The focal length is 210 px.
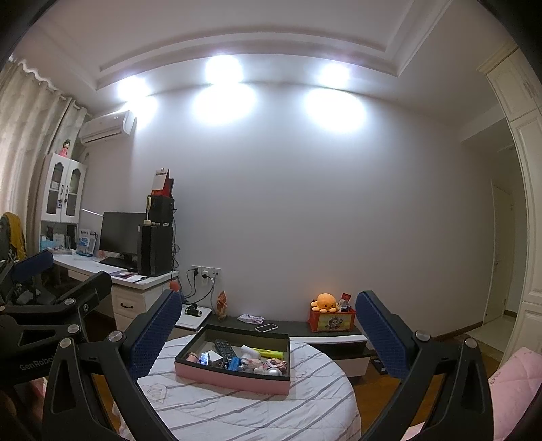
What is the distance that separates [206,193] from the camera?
63.32 inches

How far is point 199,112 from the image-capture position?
1643mm

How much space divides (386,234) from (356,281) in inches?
18.90

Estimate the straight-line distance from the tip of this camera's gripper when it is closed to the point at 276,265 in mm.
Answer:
1468

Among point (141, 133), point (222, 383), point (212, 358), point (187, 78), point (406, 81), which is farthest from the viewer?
point (141, 133)

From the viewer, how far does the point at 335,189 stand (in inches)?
62.60

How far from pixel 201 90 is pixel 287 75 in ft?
2.795

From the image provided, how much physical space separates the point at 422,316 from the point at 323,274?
121.0 cm

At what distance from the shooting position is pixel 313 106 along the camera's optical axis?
1.618 meters

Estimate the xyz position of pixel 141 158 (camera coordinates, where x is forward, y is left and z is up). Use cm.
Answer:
(164.2, 118.7, 70.2)

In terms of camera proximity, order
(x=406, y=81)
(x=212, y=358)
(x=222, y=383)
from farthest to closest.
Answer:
1. (x=406, y=81)
2. (x=212, y=358)
3. (x=222, y=383)

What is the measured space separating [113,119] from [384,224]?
2.825 metres

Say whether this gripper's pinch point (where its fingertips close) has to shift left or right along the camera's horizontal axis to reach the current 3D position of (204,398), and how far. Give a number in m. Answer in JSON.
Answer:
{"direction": "left", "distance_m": 0.135}

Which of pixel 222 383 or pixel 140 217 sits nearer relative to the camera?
pixel 222 383

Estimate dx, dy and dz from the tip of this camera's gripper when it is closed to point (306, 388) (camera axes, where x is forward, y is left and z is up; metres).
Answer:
(0.264, -0.093, -0.335)

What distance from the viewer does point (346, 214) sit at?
1.582 meters

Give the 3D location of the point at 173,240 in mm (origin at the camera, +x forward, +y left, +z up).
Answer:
(1583, 756, -66)

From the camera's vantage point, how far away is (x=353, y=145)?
1.599 m

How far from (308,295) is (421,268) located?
1.129 metres

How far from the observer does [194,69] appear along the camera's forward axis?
4.611 feet

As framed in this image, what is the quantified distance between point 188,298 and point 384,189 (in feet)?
6.227

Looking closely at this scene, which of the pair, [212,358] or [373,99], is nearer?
[212,358]

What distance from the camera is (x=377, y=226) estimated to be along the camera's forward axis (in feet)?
5.164

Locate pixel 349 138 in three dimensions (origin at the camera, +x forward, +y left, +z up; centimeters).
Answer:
(160.2, -72.1, 82.2)

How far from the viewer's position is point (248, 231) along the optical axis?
1.592 metres

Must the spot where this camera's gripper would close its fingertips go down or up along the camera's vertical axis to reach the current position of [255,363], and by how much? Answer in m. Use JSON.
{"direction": "down", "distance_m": 0.280}

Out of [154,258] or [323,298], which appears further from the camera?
[323,298]
